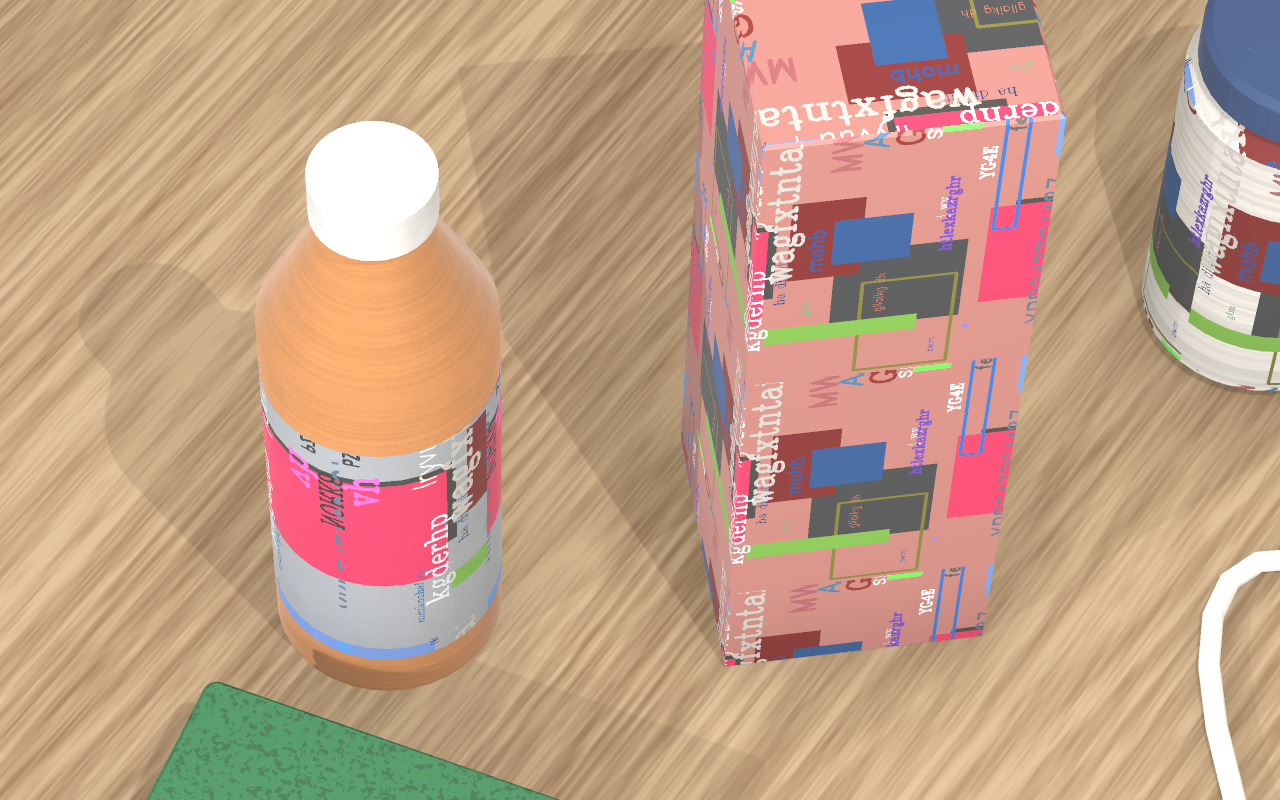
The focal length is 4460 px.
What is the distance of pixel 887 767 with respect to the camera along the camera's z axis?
3.676 ft

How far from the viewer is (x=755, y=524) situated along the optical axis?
108.3cm

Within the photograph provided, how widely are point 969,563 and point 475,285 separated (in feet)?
0.52

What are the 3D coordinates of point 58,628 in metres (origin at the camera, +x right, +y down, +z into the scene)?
(-0.148, 0.058, 1.138)

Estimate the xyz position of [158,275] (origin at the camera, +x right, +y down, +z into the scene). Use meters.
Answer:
(-0.130, -0.034, 1.203)

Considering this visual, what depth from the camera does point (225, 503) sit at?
1162mm

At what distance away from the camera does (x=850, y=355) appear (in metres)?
1.03

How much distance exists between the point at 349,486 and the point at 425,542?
31 mm

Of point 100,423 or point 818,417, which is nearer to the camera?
point 818,417

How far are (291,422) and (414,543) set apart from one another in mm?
50

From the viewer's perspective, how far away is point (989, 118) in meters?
0.97

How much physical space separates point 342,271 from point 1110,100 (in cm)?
31.2

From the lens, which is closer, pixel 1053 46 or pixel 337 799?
pixel 337 799

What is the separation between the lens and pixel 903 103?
3.182ft

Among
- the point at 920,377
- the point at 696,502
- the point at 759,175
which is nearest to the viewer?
the point at 759,175

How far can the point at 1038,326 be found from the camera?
1.20 meters

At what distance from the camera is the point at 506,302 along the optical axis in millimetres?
1201
